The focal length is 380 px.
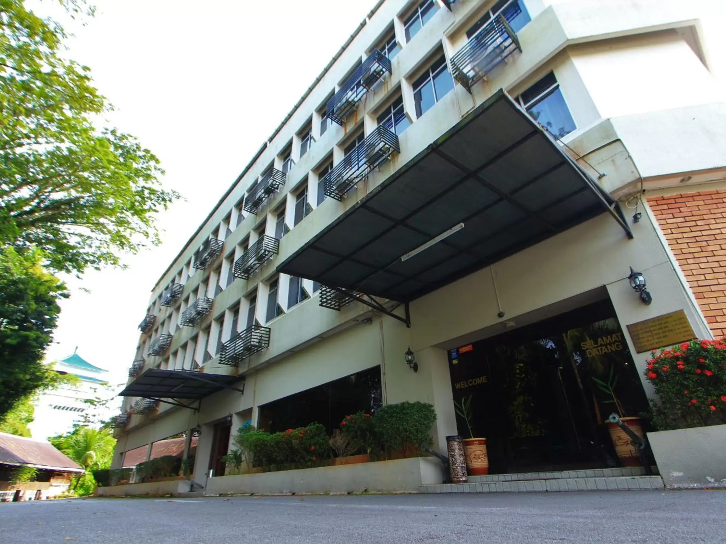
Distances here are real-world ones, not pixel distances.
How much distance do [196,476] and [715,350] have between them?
16.4 meters

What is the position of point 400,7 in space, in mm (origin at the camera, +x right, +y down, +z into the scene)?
(1236, -8766, 12628)

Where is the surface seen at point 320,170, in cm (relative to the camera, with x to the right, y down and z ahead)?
(-156, -378, 1424)

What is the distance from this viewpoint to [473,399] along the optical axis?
313 inches

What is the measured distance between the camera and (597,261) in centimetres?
606

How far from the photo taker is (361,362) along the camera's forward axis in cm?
981

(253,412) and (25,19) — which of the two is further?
(253,412)

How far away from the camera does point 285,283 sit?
13.6 m

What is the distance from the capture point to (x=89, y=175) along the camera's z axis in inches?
479

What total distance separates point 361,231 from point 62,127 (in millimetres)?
9635

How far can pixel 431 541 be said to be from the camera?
82.4 inches

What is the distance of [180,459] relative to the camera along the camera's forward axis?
54.5 ft

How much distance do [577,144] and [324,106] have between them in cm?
1112

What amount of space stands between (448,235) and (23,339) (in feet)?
42.2

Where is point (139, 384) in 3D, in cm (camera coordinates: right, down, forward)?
(-827, 419, 1447)

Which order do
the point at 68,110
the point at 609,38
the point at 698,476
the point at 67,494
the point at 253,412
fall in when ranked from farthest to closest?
the point at 67,494, the point at 253,412, the point at 68,110, the point at 609,38, the point at 698,476

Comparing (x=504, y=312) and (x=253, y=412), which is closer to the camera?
(x=504, y=312)

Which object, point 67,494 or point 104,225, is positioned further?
point 67,494

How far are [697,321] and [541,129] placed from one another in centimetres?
326

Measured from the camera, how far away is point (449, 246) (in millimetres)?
7093

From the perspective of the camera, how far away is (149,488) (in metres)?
16.5

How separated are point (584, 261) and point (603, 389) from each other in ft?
6.95

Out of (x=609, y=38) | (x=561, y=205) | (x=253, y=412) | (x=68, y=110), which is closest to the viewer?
(x=561, y=205)
